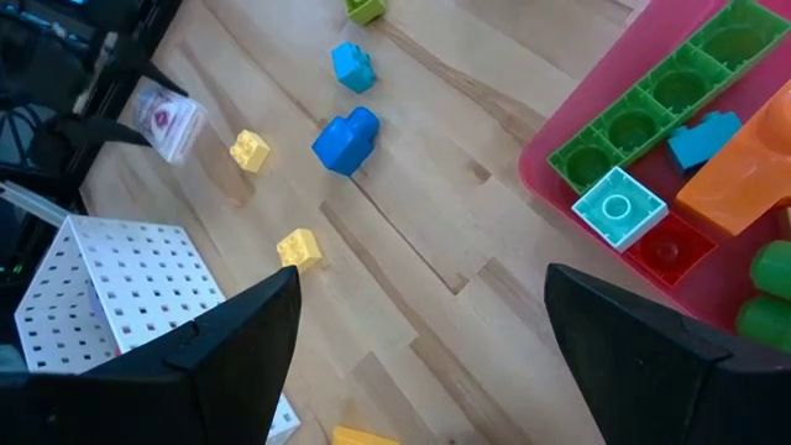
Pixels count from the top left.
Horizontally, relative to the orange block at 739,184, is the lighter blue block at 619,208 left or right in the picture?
Left.
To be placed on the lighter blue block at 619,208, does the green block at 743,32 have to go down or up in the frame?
Down.
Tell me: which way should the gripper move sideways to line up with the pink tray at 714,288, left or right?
Right.
